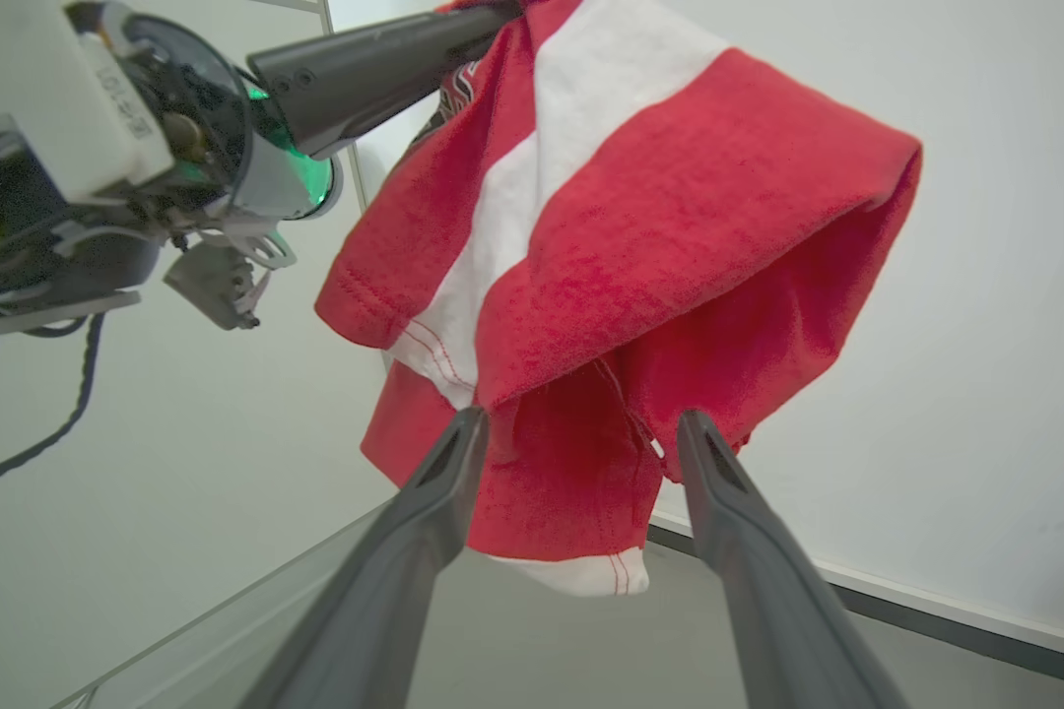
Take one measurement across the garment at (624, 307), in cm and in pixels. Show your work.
Physical size ≈ 14.2 cm
Endpoints: (387, 182), (792, 395)
Size in pixels = √((792 - 387)² + (395 - 182)²) = 458 px
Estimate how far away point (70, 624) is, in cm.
51.3
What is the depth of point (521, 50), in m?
0.14
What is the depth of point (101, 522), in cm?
53.8
